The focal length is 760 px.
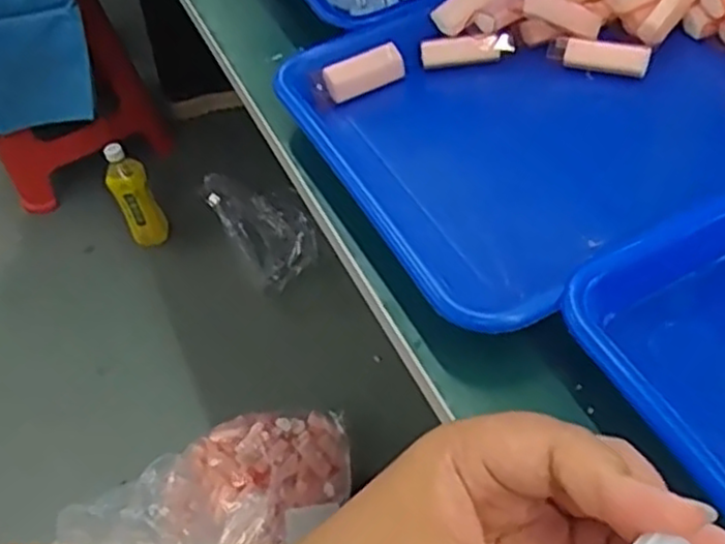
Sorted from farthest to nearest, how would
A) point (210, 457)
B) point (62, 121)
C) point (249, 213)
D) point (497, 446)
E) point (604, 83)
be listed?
point (62, 121), point (249, 213), point (210, 457), point (604, 83), point (497, 446)

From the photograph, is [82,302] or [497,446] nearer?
[497,446]

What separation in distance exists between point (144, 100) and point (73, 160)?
0.709ft

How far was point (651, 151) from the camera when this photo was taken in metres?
0.433

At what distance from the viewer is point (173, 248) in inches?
63.88

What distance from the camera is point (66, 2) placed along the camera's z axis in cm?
133.9

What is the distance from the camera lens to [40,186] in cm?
158.8

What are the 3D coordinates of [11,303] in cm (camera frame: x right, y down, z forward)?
(-71.3, 6.4, 158.8)

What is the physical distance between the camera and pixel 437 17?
481 mm

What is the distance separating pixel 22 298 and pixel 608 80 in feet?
4.680

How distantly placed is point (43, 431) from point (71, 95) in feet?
2.206

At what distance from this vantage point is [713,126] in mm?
424

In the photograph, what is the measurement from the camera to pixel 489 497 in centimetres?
23.9

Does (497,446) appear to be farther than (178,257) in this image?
No

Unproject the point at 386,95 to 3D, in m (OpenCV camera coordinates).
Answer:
(0.015, -0.112, 0.482)

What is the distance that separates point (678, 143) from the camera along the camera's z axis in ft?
1.403

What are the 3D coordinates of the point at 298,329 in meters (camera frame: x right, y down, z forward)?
(-0.123, 0.111, 1.476)

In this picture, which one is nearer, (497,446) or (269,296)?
(497,446)

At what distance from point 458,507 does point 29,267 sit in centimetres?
153.1

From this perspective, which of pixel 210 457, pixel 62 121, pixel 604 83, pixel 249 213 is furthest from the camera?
pixel 62 121

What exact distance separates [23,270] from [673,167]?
146.2cm

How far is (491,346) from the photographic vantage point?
0.357m

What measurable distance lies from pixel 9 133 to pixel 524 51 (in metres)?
1.306
